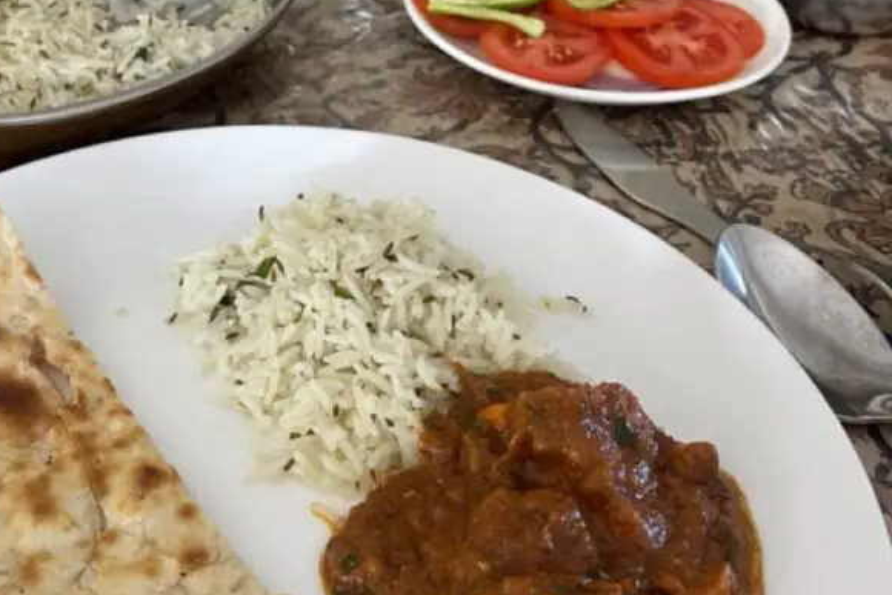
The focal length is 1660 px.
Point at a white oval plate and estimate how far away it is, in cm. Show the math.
Location: (615, 77)
Edges: (411, 20), (788, 34)
Size in the image = √((788 − 411)² + (34 − 20)²) = 377 px
True size ≈ 16.2 cm
Distance from the camera = focal length × true size ÷ size in the image = 1660 × 16.2 ÷ 377 = 71.3 cm
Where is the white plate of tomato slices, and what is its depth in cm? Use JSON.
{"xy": [615, 39], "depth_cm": 71.0}
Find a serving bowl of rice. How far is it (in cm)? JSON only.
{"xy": [48, 36], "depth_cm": 66.3}
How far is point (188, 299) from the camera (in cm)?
57.5
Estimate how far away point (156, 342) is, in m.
0.572
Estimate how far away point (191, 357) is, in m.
0.568
